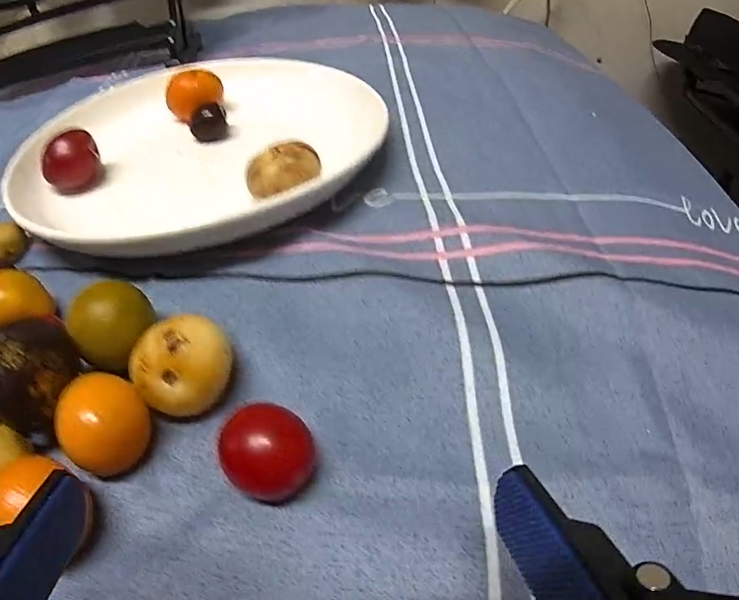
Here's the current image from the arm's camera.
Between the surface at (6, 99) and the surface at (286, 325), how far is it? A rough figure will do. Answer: About 55cm, straight-line.
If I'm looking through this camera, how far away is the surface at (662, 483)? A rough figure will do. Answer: 15cm, roughly.
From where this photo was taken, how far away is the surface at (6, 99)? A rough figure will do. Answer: Approximately 47cm.
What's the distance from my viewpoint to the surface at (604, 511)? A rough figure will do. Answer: That's 15cm.
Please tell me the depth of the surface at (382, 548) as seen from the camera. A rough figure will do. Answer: It's roughly 15cm from the lens.
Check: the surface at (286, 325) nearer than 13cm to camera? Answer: no
